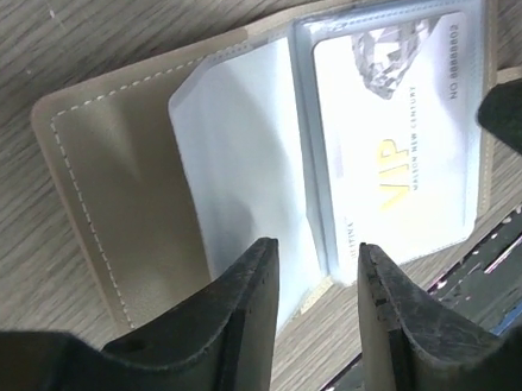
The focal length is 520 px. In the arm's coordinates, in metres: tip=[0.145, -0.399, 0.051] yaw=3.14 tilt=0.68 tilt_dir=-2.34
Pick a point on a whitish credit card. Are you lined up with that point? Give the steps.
Whitish credit card: at (400, 108)
Going straight down, the gripper lands at: (279, 217)
Gap right in the picture ≈ 0.041 m
Gap up in the picture ≈ 0.033 m
Picture right, in the arm's axes = (cos(yaw), sin(yaw)) = (cos(3.14), sin(3.14)) = (-1.000, 0.002)
Picture up, in the arm's axes = (-sin(yaw), cos(yaw)) = (-0.002, -1.000)
Move = gap right × picture right + gap up × picture up = 0.041 × (-1.000, 0.002) + 0.033 × (-0.002, -1.000) = (-0.041, -0.033) m
New position = tip + move = (0.145, -0.399) + (-0.041, -0.033) = (0.104, -0.432) m
Distance to move = √((-0.041)² + (-0.033)²) = 0.053 m
Lined up (within 0.02 m)? 0.053 ≥ 0.02, so no
